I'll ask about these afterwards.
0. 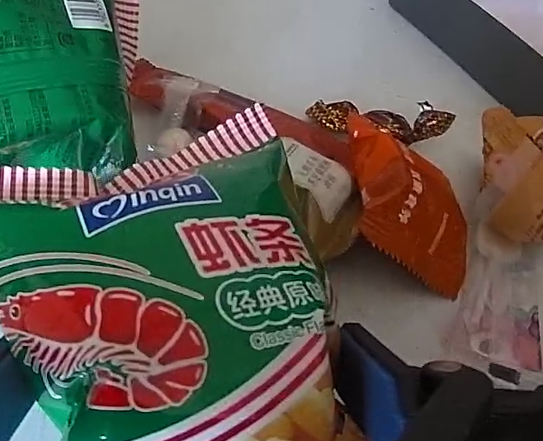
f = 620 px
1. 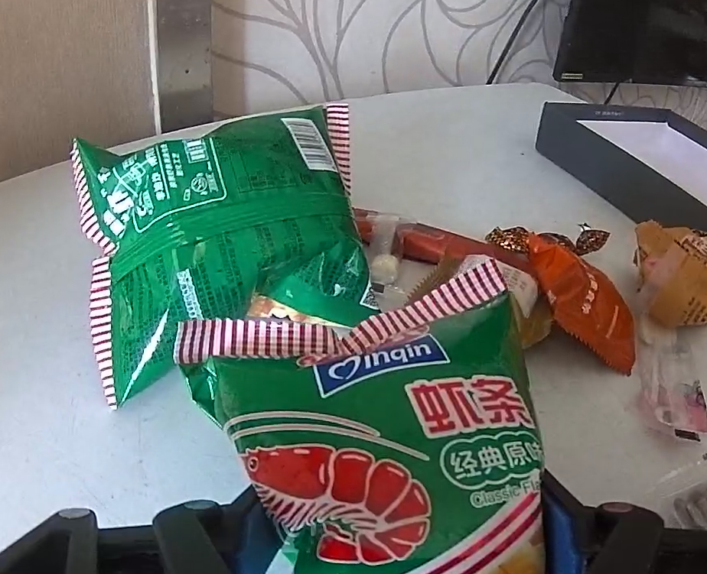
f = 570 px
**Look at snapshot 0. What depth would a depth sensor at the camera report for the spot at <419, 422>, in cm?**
Somewhere near 8.6 cm.

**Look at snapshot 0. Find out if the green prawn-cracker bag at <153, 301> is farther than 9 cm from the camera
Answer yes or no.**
Yes.

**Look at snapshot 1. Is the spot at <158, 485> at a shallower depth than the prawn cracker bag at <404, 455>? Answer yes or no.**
No.

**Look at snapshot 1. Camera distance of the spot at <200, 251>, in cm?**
The spot at <200, 251> sits about 19.8 cm away.

